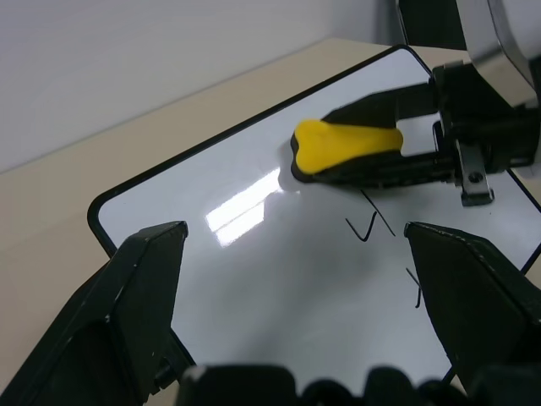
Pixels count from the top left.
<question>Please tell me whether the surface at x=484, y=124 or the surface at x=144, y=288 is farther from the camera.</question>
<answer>The surface at x=484, y=124 is the more distant one.</answer>
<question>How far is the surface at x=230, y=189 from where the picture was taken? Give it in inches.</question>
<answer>The surface at x=230, y=189 sits about 7.1 in away.</answer>
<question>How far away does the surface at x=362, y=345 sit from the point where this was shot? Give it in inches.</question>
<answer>Maybe 6.9 in.</answer>
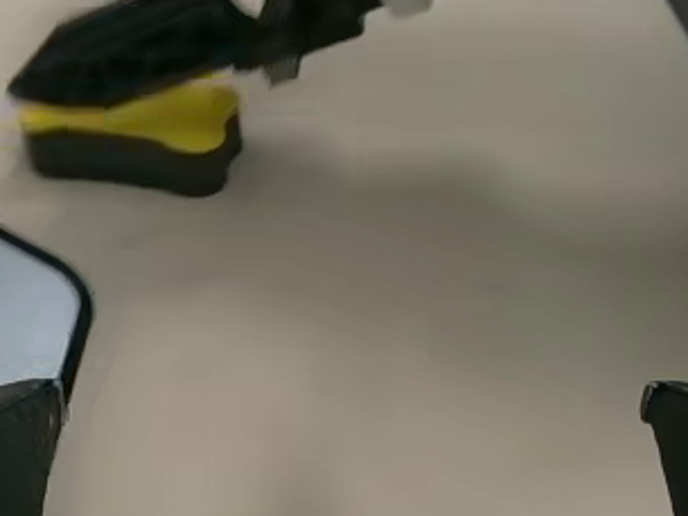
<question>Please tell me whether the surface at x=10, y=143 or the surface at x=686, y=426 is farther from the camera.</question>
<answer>The surface at x=10, y=143 is the more distant one.</answer>
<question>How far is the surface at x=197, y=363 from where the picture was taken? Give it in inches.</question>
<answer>The surface at x=197, y=363 sits about 9.6 in away.</answer>
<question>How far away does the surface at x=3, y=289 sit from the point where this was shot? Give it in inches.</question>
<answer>Maybe 8.6 in.</answer>
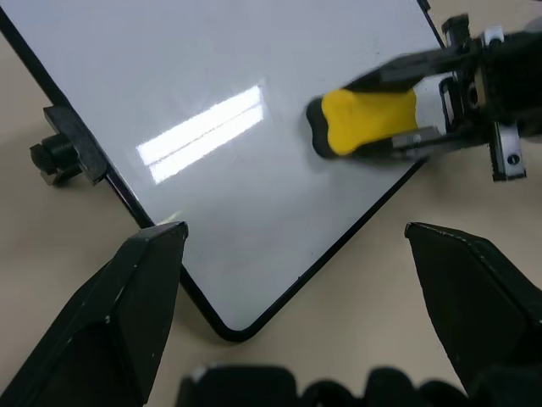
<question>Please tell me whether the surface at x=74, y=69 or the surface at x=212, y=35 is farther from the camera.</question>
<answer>The surface at x=212, y=35 is the more distant one.</answer>
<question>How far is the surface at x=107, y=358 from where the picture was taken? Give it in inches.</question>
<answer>The surface at x=107, y=358 sits about 2.4 in away.</answer>
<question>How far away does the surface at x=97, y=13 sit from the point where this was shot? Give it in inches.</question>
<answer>Maybe 5.4 in.</answer>
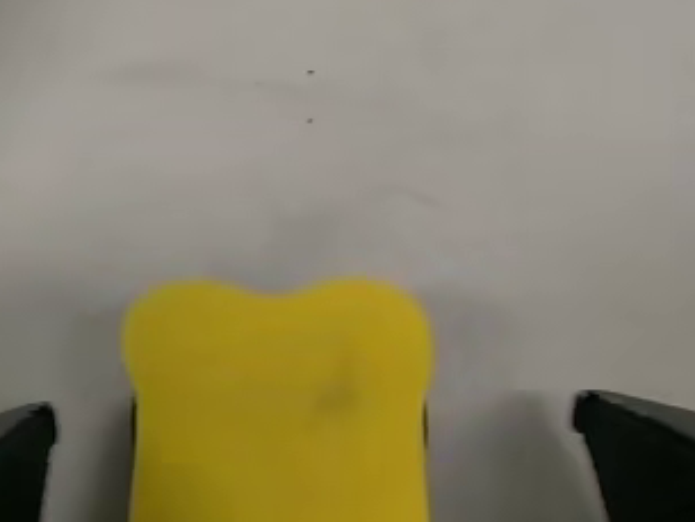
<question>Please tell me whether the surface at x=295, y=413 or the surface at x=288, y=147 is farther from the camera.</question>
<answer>The surface at x=288, y=147 is the more distant one.</answer>
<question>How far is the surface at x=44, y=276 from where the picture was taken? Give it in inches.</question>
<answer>The surface at x=44, y=276 sits about 4.5 in away.</answer>
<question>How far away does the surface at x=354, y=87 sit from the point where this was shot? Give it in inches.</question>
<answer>Maybe 5.1 in.</answer>
